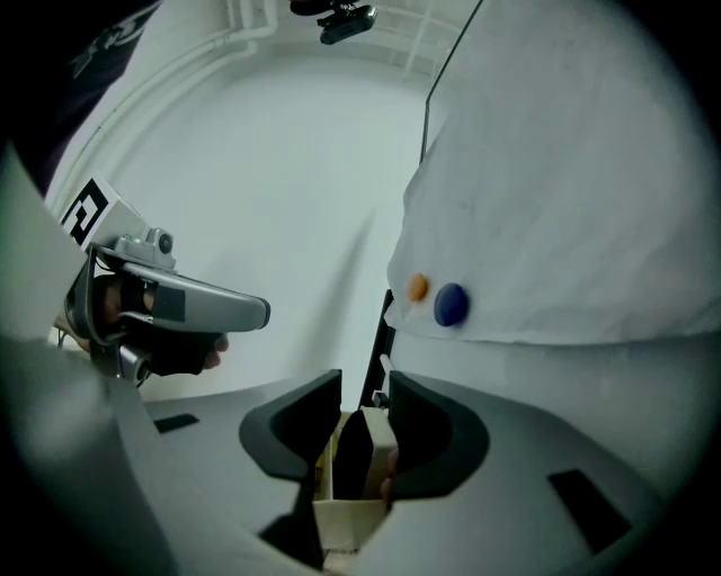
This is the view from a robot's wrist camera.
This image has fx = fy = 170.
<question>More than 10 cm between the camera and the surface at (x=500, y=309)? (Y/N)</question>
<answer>N</answer>
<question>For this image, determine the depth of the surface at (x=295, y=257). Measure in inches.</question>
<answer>Around 21.2 in</answer>
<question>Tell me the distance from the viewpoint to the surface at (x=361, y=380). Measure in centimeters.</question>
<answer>Around 49.0 cm</answer>
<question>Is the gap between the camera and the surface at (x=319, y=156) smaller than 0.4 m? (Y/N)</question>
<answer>N</answer>
